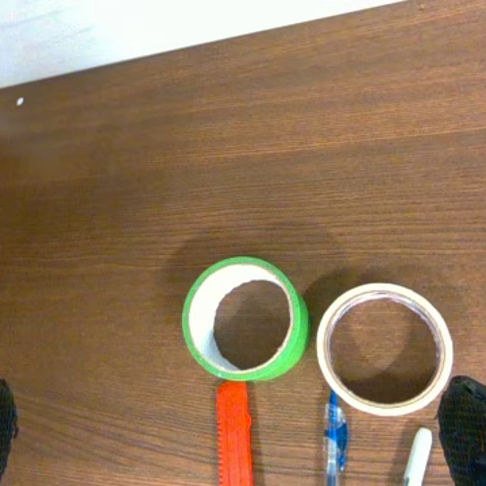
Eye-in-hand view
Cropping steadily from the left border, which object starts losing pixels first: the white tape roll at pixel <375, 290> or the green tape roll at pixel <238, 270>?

the green tape roll

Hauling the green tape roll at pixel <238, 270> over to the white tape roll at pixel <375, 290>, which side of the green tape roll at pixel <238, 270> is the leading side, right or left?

right

